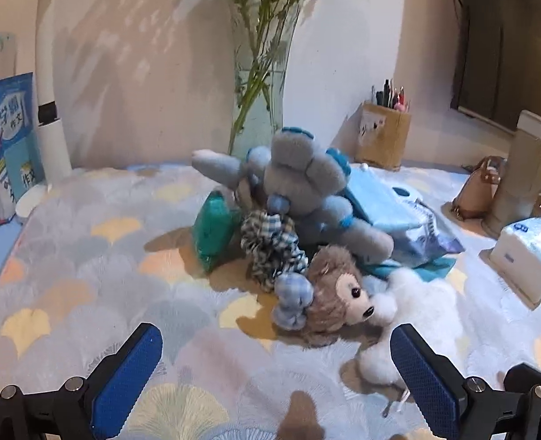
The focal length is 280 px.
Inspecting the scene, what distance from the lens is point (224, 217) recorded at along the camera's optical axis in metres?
0.207

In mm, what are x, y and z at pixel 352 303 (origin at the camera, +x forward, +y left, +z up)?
(149, -48, -48)

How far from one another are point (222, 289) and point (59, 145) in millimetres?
353

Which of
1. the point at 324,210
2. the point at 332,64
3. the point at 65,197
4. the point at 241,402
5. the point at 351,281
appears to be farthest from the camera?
the point at 332,64

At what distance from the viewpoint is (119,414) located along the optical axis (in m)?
0.060

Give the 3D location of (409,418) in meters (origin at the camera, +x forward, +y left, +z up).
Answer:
(0.117, -0.084, -0.117)

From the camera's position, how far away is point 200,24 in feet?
1.121

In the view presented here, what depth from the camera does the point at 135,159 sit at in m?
0.430

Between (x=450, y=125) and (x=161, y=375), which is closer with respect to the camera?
(x=161, y=375)

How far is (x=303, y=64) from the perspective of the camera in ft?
1.380

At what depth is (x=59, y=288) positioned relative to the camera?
17.8 cm

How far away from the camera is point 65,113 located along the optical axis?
344mm

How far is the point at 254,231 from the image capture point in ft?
0.589

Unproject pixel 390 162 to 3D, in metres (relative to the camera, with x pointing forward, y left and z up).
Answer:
(0.459, -0.217, 0.109)

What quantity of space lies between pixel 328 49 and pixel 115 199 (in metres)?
0.415

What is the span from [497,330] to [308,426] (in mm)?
195

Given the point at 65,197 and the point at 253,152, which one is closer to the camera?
the point at 253,152

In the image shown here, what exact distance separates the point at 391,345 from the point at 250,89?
1.210 feet

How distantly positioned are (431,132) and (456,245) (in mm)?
465

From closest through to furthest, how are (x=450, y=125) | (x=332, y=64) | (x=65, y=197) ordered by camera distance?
(x=65, y=197)
(x=332, y=64)
(x=450, y=125)

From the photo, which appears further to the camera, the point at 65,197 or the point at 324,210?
the point at 65,197

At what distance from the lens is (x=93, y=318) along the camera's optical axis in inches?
6.36

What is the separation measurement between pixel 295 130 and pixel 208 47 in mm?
331
